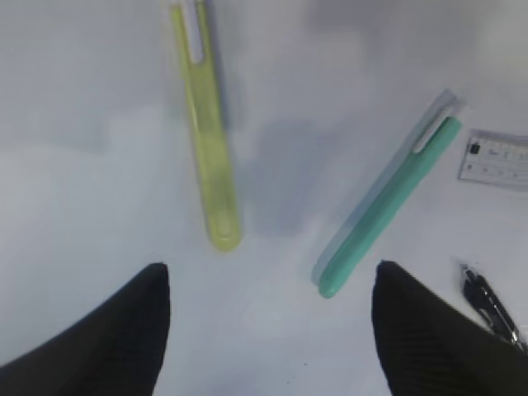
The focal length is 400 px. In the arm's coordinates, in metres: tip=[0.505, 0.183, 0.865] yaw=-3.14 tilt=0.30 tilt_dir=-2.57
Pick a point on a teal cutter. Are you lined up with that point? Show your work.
Teal cutter: at (388, 206)
Going straight down, the gripper lands at: (226, 213)
Offset right in the picture ≈ 0.087 m
Offset up in the picture ≈ 0.000 m
Picture right, in the arm's axes = (cos(yaw), sin(yaw)) = (cos(-3.14), sin(-3.14)) = (-1.000, -0.002)
Picture up, in the arm's axes = (-sin(yaw), cos(yaw)) = (0.002, -1.000)
Move = offset right * picture right + offset up * picture up = 0.087 * (-1.000, -0.002) + 0.000 * (0.002, -1.000) = (-0.087, 0.000) m
Target = tip + move = (0.505, 0.183) + (-0.087, 0.000) = (0.418, 0.183) m
Distance to move = sqrt((-0.087)^2 + 0.000^2) = 0.087 m
Lined up (within 0.02 m)? 0.087 >= 0.02, so no
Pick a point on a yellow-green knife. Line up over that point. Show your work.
Yellow-green knife: at (206, 140)
Going straight down, the gripper lands at: (226, 213)
Offset right in the picture ≈ -0.009 m
Offset up in the picture ≈ 0.036 m
Picture right, in the arm's axes = (cos(yaw), sin(yaw)) = (cos(-3.14), sin(-3.14)) = (-1.000, -0.002)
Picture up, in the arm's axes = (-sin(yaw), cos(yaw)) = (0.002, -1.000)
Move = offset right * picture right + offset up * picture up = -0.009 * (-1.000, -0.002) + 0.036 * (0.002, -1.000) = (0.009, -0.036) m
Target = tip + move = (0.505, 0.183) + (0.009, -0.036) = (0.514, 0.147) m
Distance to move = sqrt(0.009^2 + (-0.036)^2) = 0.037 m
Lined up before moving (within 0.02 m)? 0.037 >= 0.02, so no
